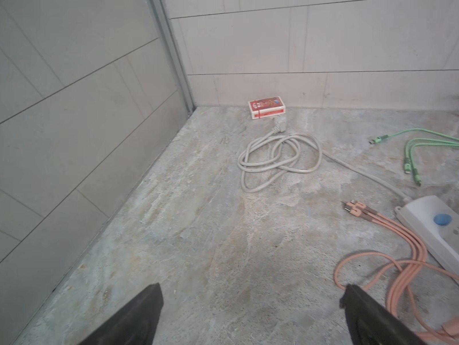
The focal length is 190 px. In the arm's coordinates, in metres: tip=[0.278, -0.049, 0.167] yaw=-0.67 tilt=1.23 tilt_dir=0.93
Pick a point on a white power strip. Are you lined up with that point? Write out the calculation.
White power strip: at (417, 213)
Where the gripper would land, going straight down: (263, 343)
Error right in the picture: about 0.217 m
Error up in the picture: about 0.121 m
Picture right, in the arm's axes = (cos(yaw), sin(yaw)) = (cos(-0.67), sin(-0.67)) = (0.784, -0.621)
Picture up, in the arm's axes = (-sin(yaw), cos(yaw)) = (0.621, 0.784)
Move = error right * picture right + error up * picture up = 0.217 * (0.784, -0.621) + 0.121 * (0.621, 0.784) = (0.245, -0.040) m
Goal = tip + move = (0.278, -0.049) + (0.245, -0.040) = (0.523, -0.089) m
Distance to move = sqrt(0.245^2 + (-0.040)^2) = 0.248 m
Lined up (within 0.02 m)? 0.248 >= 0.02, so no
